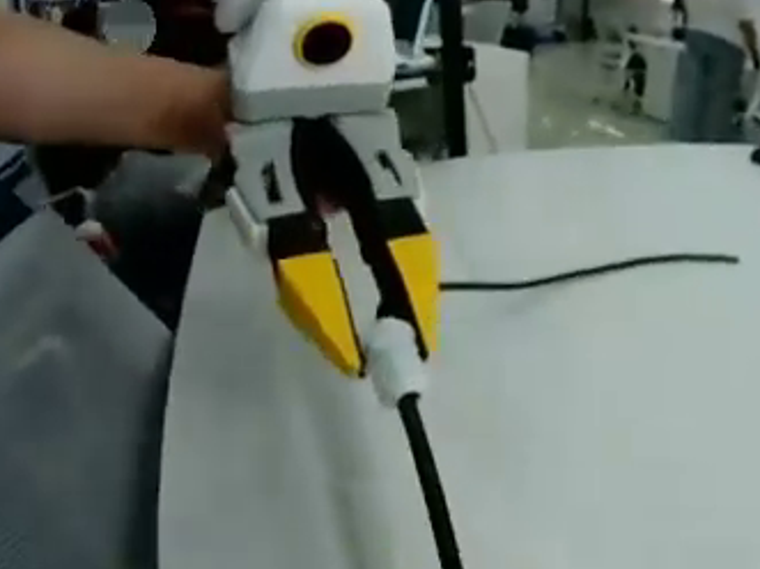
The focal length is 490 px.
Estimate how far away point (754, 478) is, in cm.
25.0
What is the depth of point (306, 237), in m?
0.18
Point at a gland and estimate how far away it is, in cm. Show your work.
Position in the image: (391, 375)
Edge pixels: (366, 372), (416, 349)
Apparent size = √((416 − 366)² + (372 − 349)²) = 55 px
Actual size ≈ 2.0 cm
Depth = focal length × actual size / apparent size = 490 × 2.0 / 55 = 17.8 cm
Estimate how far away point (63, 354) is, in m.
0.26
